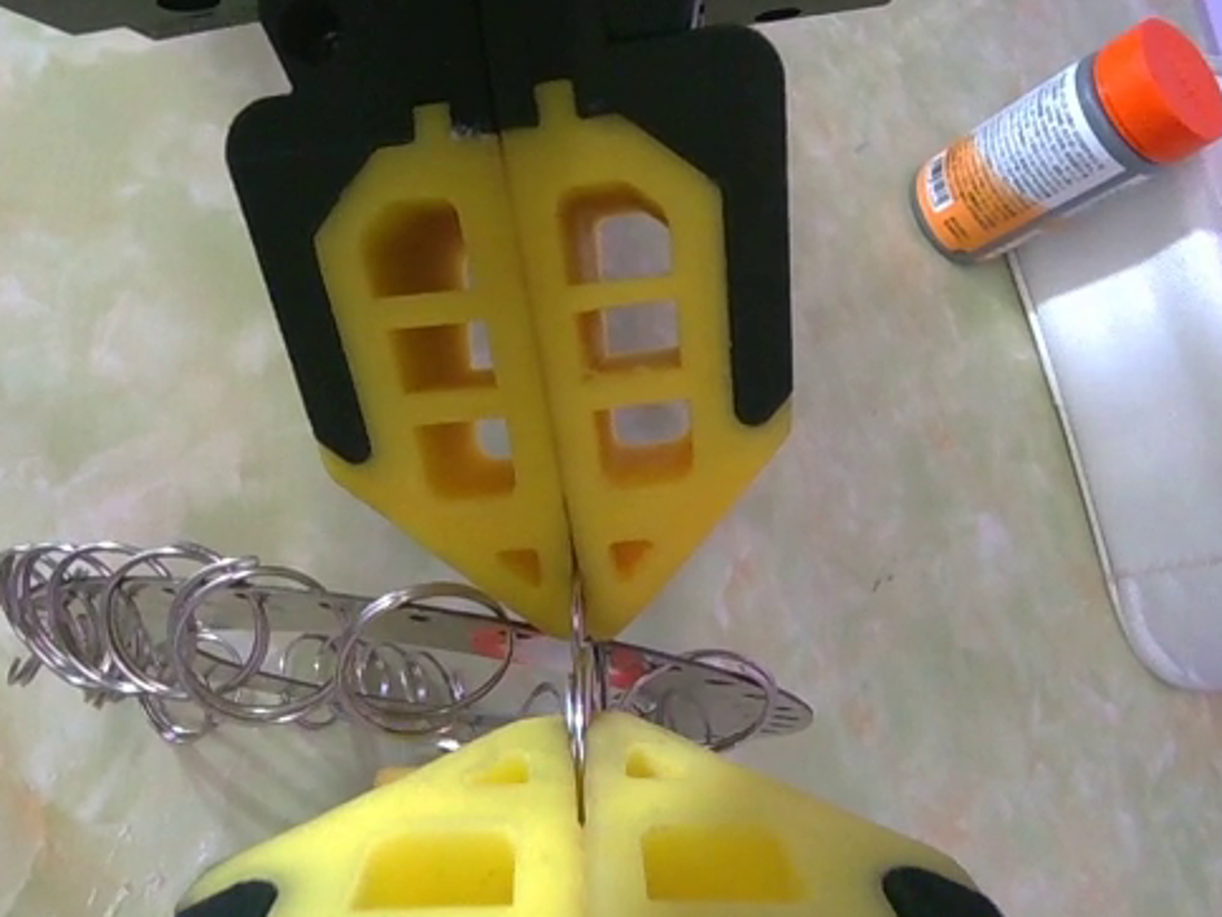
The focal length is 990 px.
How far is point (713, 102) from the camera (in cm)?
9.0
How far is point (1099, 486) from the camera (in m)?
0.410
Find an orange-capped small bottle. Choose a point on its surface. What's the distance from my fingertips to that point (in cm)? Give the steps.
Where the fingertips would meet: at (578, 766), depth ≈ 9.3 cm
Orange-capped small bottle: at (1127, 112), depth ≈ 34.9 cm
Forward = object depth - fingertip depth = 34.9 - 9.3 = 25.6 cm
Right of the fingertips ≈ 20.2 cm
Down from the fingertips ≈ -13.3 cm
Total distance = √(forward² + right² + down²) = √(25.6² + 20.2² + (-13.3)²) = 35.2 cm
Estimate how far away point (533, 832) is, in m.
0.070
